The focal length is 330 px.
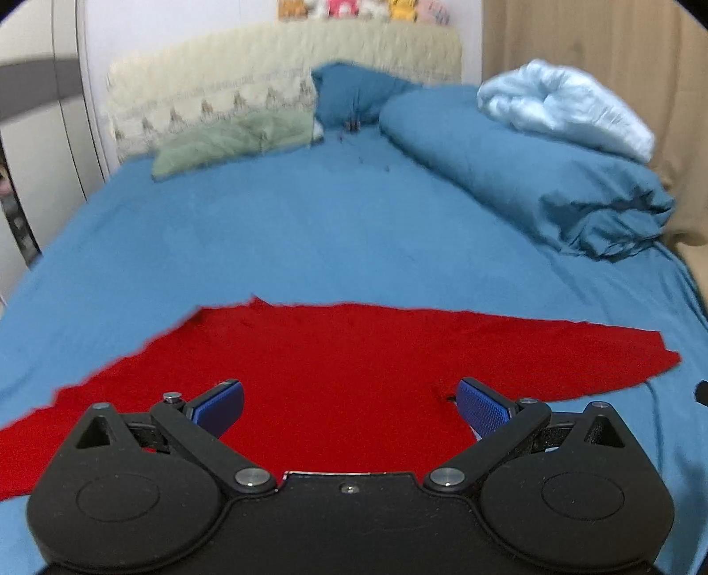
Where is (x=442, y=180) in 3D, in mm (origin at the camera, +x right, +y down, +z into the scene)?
(223, -312, 738)

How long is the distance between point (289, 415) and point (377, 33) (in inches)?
63.90

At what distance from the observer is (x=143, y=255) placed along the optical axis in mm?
557

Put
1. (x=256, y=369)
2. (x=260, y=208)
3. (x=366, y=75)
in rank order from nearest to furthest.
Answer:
(x=256, y=369)
(x=260, y=208)
(x=366, y=75)

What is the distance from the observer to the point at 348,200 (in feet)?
2.22

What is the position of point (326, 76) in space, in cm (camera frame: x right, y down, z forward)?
(-10.6, -100.1, 115.7)

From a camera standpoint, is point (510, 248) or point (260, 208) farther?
point (260, 208)

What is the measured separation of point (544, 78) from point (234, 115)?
4.103 ft

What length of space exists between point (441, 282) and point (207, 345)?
0.33 meters

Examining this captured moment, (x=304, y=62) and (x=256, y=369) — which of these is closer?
(x=256, y=369)

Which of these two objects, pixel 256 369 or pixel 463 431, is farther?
pixel 256 369

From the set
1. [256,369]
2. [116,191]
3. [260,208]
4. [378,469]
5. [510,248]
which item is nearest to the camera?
[378,469]

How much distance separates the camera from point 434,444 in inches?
11.08

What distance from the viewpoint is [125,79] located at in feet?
3.19

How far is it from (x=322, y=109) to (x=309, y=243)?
978 millimetres

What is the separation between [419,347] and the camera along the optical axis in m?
0.37

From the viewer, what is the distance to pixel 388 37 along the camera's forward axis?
3.773ft

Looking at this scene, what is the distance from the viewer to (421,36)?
1168 mm

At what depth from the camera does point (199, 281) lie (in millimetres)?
486

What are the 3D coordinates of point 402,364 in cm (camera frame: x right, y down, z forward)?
(5.6, 6.2, 35.5)

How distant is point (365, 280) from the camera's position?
1.542 ft

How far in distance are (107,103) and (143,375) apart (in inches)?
61.15

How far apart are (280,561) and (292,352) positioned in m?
0.34
